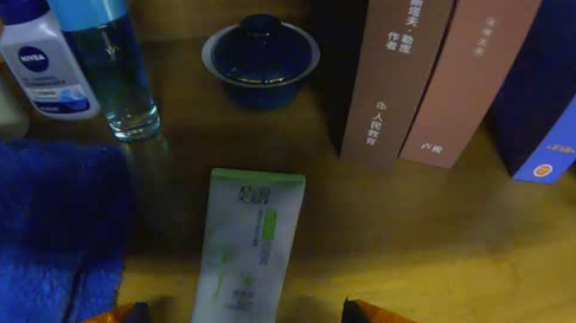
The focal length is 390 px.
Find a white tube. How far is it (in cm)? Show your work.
Location: (253, 196)
Opposite edges: (200, 275), (281, 287)
Size in the image = √((281 - 200)² + (287 - 275)²) = 82 px
True size ≈ 4.3 cm
Distance from the camera = focal length × true size / size in the image = 390 × 4.3 / 82 = 20.5 cm
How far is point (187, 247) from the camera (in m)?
0.209
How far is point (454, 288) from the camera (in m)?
0.177
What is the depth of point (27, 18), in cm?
19.9
